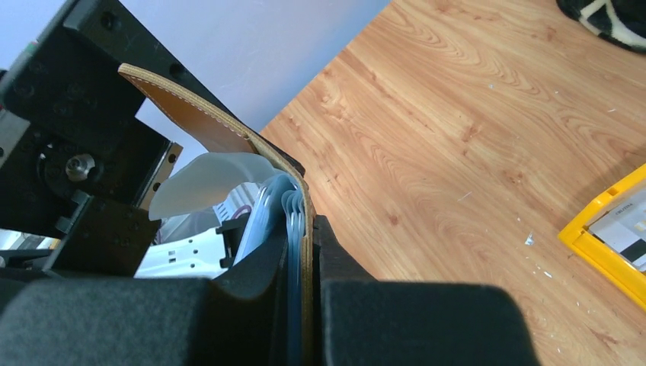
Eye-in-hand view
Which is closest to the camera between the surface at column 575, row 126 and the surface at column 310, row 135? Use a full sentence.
Checking the surface at column 575, row 126 against the surface at column 310, row 135, the one with less depth is the surface at column 575, row 126.

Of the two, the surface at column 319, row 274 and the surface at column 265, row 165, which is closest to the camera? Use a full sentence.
Comparing how far the surface at column 319, row 274 and the surface at column 265, row 165 are from the camera, the nearer is the surface at column 319, row 274.

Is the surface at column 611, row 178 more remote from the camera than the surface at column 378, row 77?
No

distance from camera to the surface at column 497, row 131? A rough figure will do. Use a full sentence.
The distance from the camera to the surface at column 497, row 131 is 0.46 meters.

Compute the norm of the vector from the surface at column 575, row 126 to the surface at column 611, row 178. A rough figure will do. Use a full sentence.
The Euclidean distance from the surface at column 575, row 126 to the surface at column 611, row 178 measures 0.08 meters.

